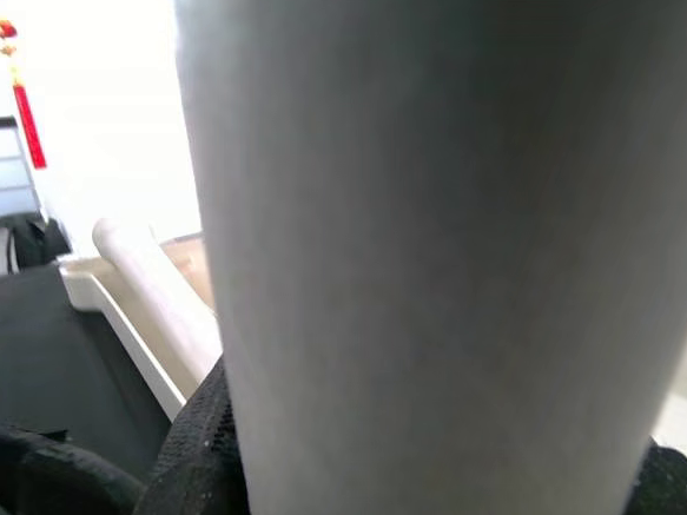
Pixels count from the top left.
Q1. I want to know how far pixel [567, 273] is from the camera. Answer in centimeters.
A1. 4.4 cm

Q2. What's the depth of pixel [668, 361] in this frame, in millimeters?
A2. 54 mm

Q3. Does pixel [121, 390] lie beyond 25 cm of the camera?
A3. Yes

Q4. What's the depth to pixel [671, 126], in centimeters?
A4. 4.0 cm

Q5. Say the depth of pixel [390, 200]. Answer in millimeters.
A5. 42 mm

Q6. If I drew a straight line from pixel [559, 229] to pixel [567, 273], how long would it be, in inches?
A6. 0.2 in

